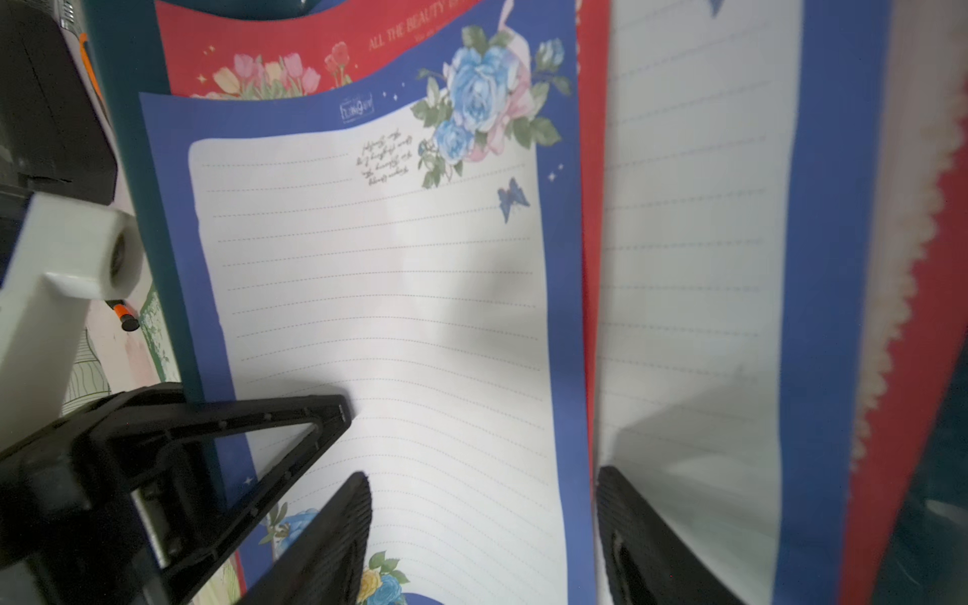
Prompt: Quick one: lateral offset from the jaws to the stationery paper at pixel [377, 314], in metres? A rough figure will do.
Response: left 0.04 m

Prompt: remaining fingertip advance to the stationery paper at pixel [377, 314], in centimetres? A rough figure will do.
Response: around 6 cm

